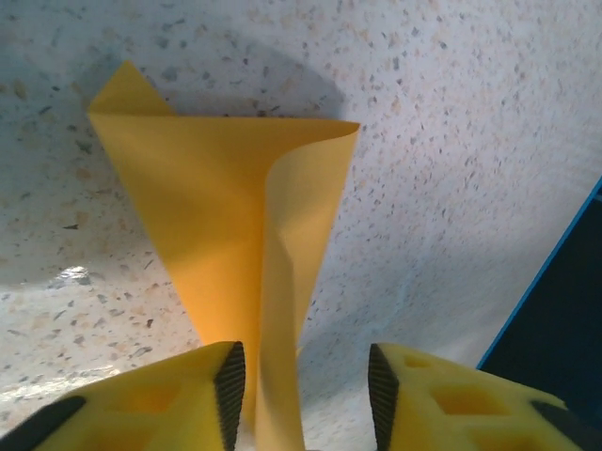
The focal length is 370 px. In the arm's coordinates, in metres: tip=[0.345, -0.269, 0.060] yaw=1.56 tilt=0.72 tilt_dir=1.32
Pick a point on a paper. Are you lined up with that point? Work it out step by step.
Paper: at (226, 216)
Going straight down, the gripper lands at: (218, 267)
Offset right in the picture ≈ 0.006 m
Offset up in the picture ≈ 0.018 m
Picture right, in the arm's axes = (cos(yaw), sin(yaw)) = (cos(1.56), sin(1.56)) = (0.011, 1.000)
Picture up, in the arm's axes = (-sin(yaw), cos(yaw)) = (-1.000, 0.011)
Move = offset right × picture right + offset up × picture up = 0.006 × (0.011, 1.000) + 0.018 × (-1.000, 0.011) = (-0.018, 0.006) m
Target = tip + move = (0.345, -0.269) + (-0.018, 0.006) = (0.327, -0.263) m
Length of the move = √((-0.018)² + 0.006²) = 0.019 m
Lined up (within 0.02 m)? 0.019 < 0.02, so yes
